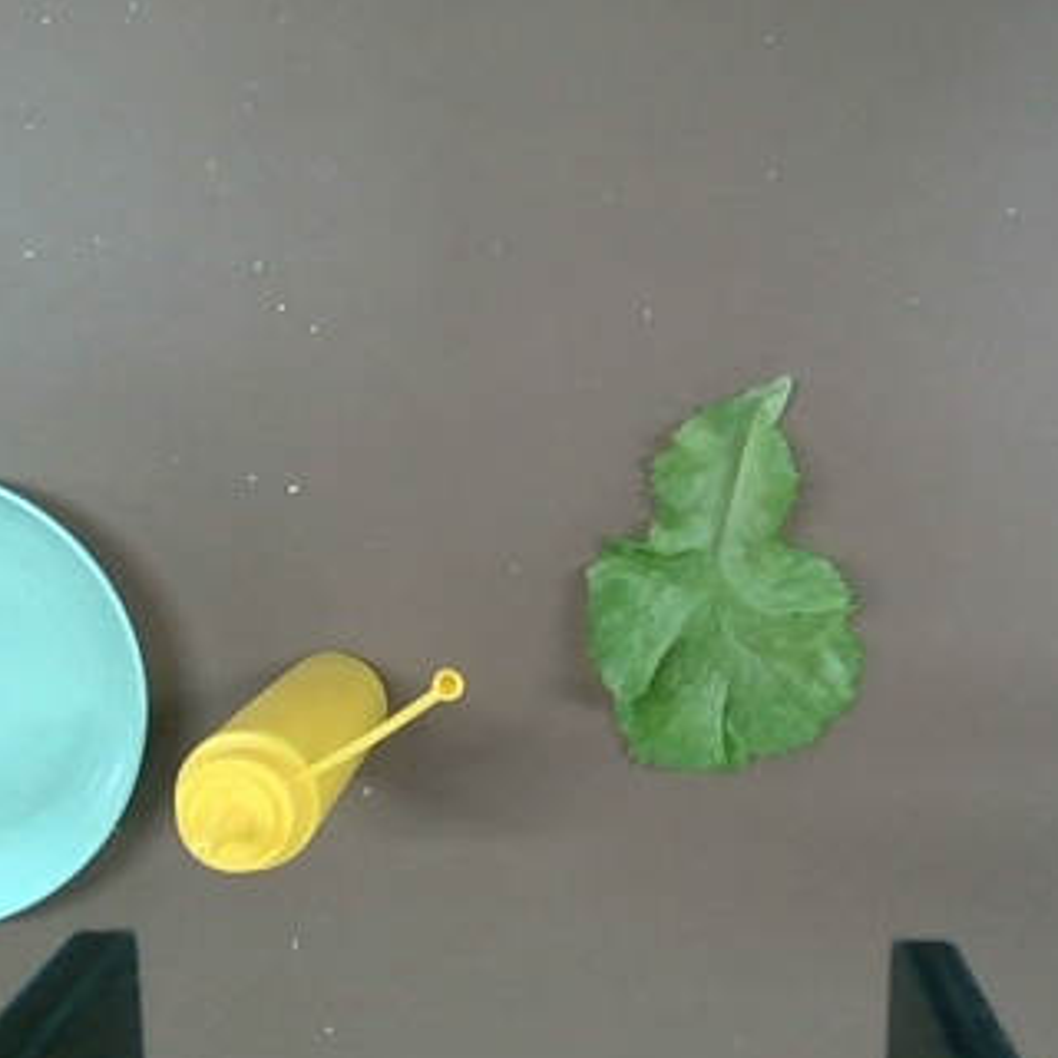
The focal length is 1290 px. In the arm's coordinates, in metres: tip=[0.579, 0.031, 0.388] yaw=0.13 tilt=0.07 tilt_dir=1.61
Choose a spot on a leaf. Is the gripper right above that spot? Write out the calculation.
Leaf: pixel (722, 646)
Spot straight below the gripper: (573, 599)
Gap right in the image ≈ 0.062 m
Gap up in the image ≈ -0.018 m
Image right, in the arm's axes = (cos(yaw), sin(yaw)) = (cos(0.13), sin(0.13)) = (0.992, 0.130)
Image up, in the arm's axes = (-sin(yaw), cos(yaw)) = (-0.130, 0.992)
Move = gap right · image right + gap up · image up = 0.062 · (0.992, 0.130) + (-0.018) · (-0.130, 0.992) = (0.064, -0.010) m
New position = tip + move = (0.579, 0.031) + (0.064, -0.010) = (0.643, 0.021) m
Distance to move = √(0.064² + (-0.010)²) = 0.065 m
Lined up (within 0.02 m)? 0.065 ≥ 0.02, so no
